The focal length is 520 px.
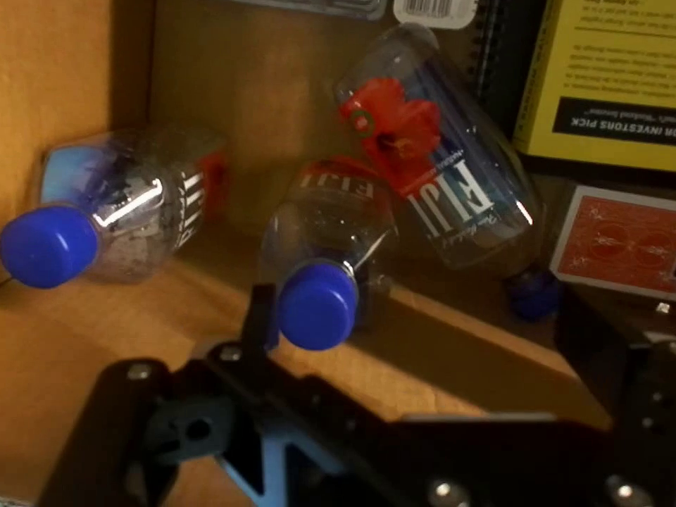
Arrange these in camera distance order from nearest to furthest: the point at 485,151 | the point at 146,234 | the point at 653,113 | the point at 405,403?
the point at 405,403
the point at 146,234
the point at 485,151
the point at 653,113

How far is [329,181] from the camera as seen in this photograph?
0.263 metres

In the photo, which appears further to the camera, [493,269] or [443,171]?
[493,269]

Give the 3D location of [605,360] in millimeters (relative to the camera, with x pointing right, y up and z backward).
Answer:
(69, -28, -136)

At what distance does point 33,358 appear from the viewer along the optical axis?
18.6cm

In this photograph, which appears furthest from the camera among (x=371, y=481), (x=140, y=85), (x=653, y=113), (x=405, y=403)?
(x=140, y=85)

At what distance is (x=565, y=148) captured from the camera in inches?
11.72

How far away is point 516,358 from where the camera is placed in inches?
10.38

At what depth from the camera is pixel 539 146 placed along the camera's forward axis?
299 millimetres

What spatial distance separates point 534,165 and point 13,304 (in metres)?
0.294

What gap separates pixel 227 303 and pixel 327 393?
0.172m

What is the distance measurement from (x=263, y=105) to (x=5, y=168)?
16.5cm

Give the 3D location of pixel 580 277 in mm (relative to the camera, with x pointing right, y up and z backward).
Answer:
(162, -16, -350)

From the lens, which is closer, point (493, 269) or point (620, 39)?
point (620, 39)

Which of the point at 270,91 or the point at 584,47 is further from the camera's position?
the point at 270,91

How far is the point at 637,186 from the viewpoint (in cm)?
33.3

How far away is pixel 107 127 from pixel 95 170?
86 millimetres

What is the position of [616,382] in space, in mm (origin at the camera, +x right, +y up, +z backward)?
(70, -32, -131)

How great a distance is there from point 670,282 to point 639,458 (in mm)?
319

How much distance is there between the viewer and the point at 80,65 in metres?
0.259

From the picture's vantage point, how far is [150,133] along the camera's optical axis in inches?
11.26

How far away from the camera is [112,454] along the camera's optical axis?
0.084 meters

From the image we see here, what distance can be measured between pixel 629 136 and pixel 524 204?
0.085 meters
